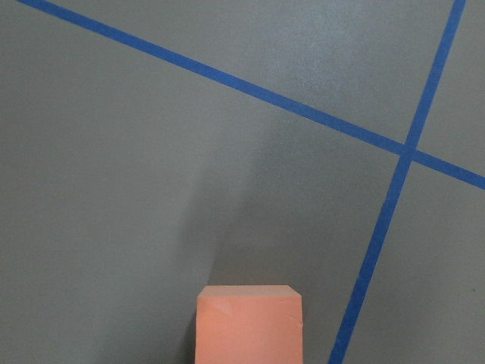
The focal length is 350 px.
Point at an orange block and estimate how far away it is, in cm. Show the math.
Location: (248, 324)
Edge pixels: (196, 324), (301, 324)
Size in the image = 301 - 196 = 105 px
True size: about 6.2 cm
Distance = focal length * true size / size in the image = 350 * 6.2 / 105 = 20.7 cm
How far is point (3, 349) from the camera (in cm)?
25.5
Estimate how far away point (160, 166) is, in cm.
28.2
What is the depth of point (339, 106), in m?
0.294
